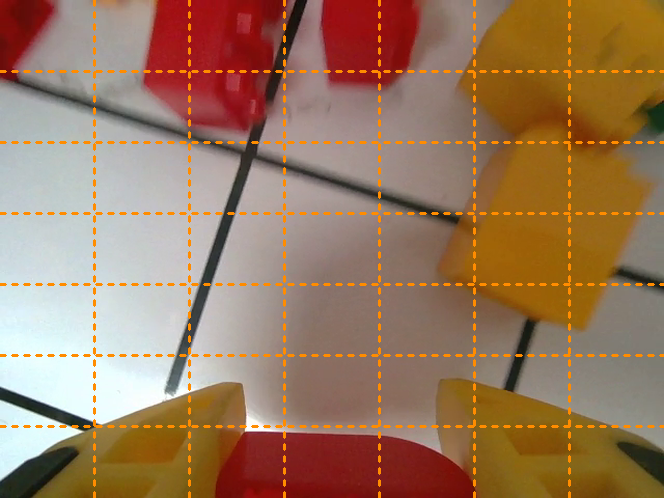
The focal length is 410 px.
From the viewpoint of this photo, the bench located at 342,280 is 12.8 centimeters away.
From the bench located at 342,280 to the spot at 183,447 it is 7.3 centimeters.
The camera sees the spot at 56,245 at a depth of 13.5 centimeters.
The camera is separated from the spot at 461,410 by 7.6 centimeters.
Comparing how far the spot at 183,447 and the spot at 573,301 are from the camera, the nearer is the spot at 183,447.
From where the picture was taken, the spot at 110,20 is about 13.7 centimeters away.
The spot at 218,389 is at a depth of 8.5 centimeters.
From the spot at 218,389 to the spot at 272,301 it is 4.7 centimeters.
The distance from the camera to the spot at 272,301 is 13.0 centimeters.
